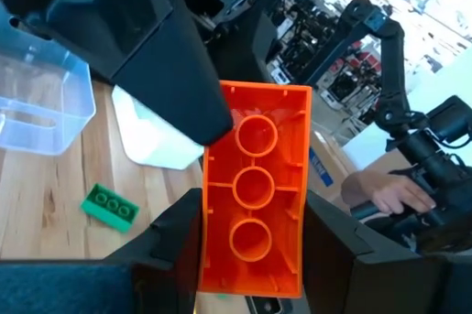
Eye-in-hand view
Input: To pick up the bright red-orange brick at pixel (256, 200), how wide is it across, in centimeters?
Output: 3.2
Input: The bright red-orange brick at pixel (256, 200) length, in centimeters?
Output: 6.9
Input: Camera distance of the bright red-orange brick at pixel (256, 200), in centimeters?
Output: 9.7
